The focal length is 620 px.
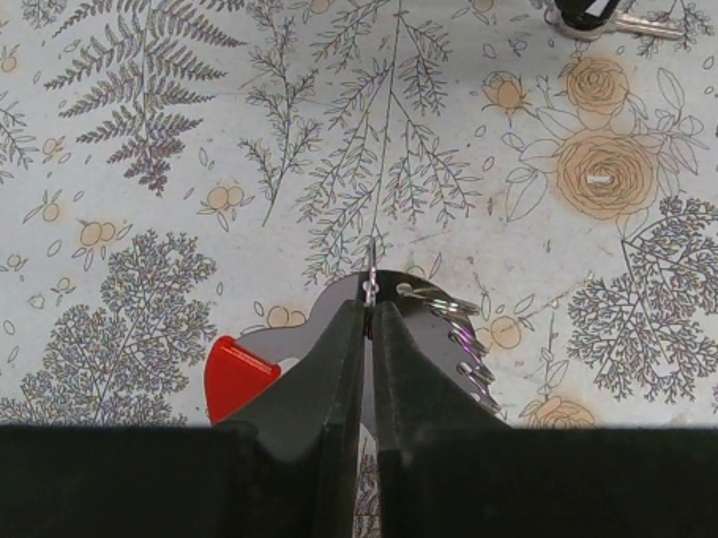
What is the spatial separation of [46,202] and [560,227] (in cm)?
22.7

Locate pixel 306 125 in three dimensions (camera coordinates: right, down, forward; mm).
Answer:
(-23, -64, 271)

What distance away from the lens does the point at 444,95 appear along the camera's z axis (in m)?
0.265

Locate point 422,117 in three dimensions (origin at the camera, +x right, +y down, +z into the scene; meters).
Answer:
(0.028, -0.066, 0.264)

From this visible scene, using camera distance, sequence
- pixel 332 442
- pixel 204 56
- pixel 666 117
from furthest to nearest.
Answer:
1. pixel 204 56
2. pixel 666 117
3. pixel 332 442

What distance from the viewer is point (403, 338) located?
118mm

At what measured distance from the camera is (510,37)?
0.266 metres

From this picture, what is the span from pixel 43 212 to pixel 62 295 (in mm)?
42

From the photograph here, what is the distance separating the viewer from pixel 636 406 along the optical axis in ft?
0.733

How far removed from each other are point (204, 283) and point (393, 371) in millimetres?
177

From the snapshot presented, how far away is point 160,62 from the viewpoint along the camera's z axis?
29.2cm

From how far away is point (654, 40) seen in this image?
25.6 cm

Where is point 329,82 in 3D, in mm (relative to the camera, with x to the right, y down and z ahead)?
(-14, -84, 275)

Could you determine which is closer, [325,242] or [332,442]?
[332,442]

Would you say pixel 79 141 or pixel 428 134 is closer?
pixel 428 134

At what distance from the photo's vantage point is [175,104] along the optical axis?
0.932 ft

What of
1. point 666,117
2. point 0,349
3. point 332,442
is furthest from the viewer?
point 0,349

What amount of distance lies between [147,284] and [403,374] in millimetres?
193

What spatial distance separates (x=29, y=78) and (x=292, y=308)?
18.1 centimetres

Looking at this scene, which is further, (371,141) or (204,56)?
(204,56)

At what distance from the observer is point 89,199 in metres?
0.279

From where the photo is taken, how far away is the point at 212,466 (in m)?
0.034

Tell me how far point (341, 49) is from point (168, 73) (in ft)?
0.275
